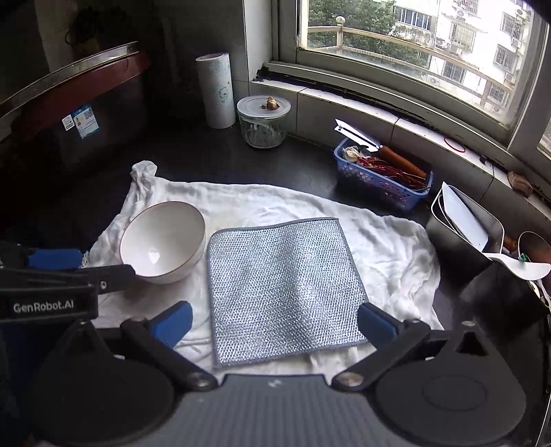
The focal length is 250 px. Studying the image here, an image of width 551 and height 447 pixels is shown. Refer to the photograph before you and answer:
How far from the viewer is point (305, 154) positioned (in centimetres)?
48.0

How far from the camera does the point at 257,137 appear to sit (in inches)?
18.56

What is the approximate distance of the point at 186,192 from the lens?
418 mm

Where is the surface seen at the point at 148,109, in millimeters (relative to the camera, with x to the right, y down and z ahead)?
(-300, -317, 496)

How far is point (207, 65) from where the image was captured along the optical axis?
1.378ft

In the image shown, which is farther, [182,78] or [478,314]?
[182,78]

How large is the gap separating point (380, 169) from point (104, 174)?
1.830 ft

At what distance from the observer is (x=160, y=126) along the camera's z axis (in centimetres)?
57.2

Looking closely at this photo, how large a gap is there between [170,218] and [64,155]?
0.318 meters

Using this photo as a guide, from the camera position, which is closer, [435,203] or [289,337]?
[289,337]

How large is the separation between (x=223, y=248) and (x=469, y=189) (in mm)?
423

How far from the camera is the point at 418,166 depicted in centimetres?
38.8

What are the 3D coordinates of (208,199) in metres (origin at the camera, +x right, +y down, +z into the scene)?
(-0.109, -0.070, 0.407)

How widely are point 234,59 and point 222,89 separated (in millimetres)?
79

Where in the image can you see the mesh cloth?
(284, 289)

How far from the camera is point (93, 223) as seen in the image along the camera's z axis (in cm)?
38.3

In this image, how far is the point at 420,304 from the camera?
0.285 meters

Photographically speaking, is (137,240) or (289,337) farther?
(137,240)
